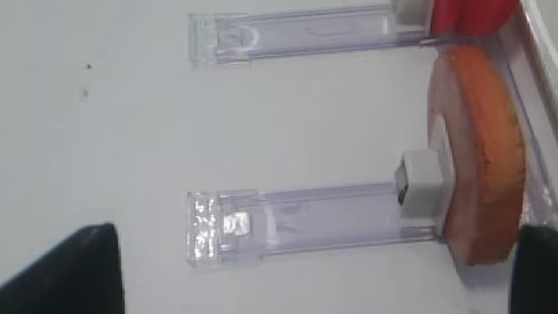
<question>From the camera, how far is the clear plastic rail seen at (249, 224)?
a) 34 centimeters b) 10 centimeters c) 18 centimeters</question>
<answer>a) 34 centimeters</answer>
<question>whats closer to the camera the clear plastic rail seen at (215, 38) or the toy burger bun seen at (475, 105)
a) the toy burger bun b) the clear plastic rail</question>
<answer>a) the toy burger bun</answer>
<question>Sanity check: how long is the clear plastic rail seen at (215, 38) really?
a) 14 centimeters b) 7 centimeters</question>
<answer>a) 14 centimeters</answer>
